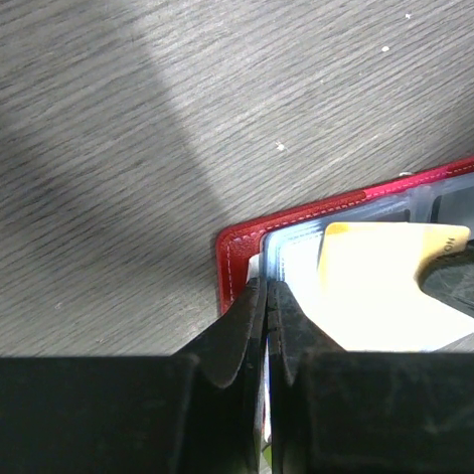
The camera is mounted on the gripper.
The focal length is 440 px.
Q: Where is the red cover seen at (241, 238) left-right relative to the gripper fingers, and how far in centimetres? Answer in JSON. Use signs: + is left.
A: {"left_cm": 0.7}
